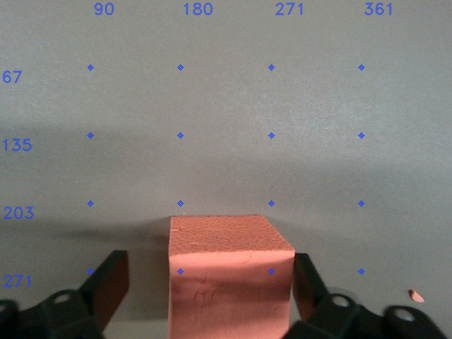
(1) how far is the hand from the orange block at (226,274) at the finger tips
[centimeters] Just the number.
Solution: 3.4
